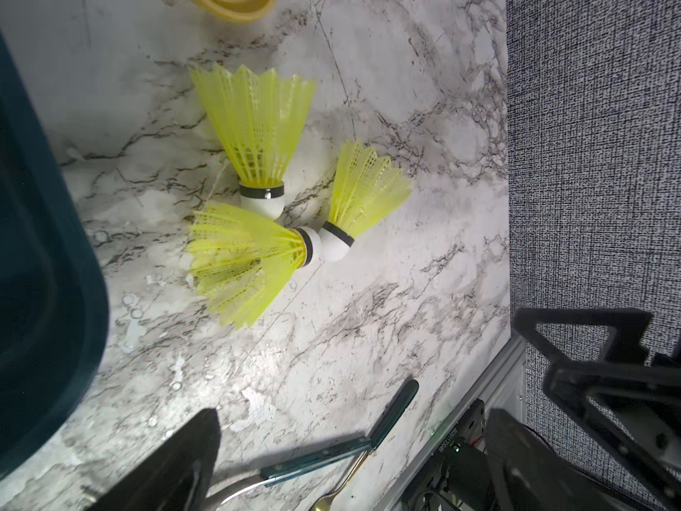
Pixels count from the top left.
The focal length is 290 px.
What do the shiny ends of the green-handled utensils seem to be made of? They seem to be made of metal.
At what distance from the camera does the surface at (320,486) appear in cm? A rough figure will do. 25 centimetres
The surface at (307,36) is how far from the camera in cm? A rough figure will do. 20 centimetres
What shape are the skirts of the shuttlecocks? They are cone-shaped, flaring out from the rounded base to a wide open end.
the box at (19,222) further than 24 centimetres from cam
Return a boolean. False
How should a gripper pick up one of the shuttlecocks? Gently, by its firm rounded base.
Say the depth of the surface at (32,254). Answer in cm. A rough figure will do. 12 centimetres
